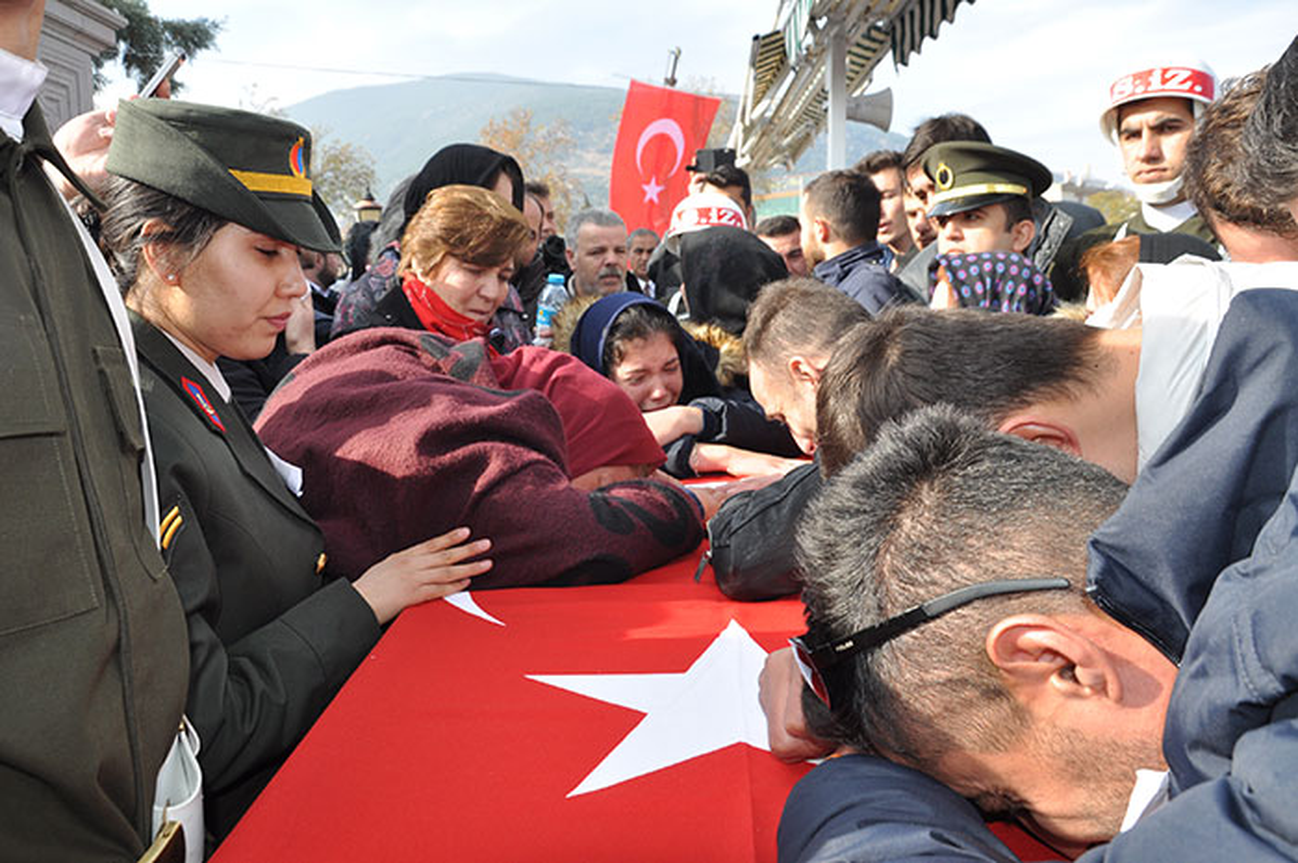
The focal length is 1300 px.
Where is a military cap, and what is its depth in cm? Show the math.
Pixel: (225, 166)
Edges: (117, 119), (336, 223)
Apparent span = √((336 − 117)² + (223 − 119)²) = 242 px
Physical span ≈ 28.2 cm
Depth = focal length × physical span / apparent span = 1300 × 28.2 / 242 = 151.5 cm
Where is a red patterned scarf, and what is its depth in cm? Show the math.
Pixel: (440, 312)
Edges: (401, 284), (483, 336)
Apparent span = √((483 − 401)² + (336 − 284)²) = 97 px
Physical span ≈ 16.7 cm
Depth = focal length × physical span / apparent span = 1300 × 16.7 / 97 = 223.8 cm
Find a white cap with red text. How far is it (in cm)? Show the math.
Pixel: (1159, 88)
Edges: (1100, 115), (1213, 73)
Apparent span = √((1213 − 1100)² + (115 − 73)²) = 121 px
Physical span ≈ 24.5 cm
Depth = focal length × physical span / apparent span = 1300 × 24.5 / 121 = 263.2 cm
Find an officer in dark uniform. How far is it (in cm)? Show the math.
Pixel: (210, 457)
Edges: (188, 106), (288, 752)
Apparent span = √((288 − 188)² + (752 − 106)²) = 654 px
Physical span ≈ 75.0 cm
Depth = focal length × physical span / apparent span = 1300 × 75.0 / 654 = 149.1 cm
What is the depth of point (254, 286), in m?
1.561
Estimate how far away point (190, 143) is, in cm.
148.8
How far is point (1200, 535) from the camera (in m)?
0.908
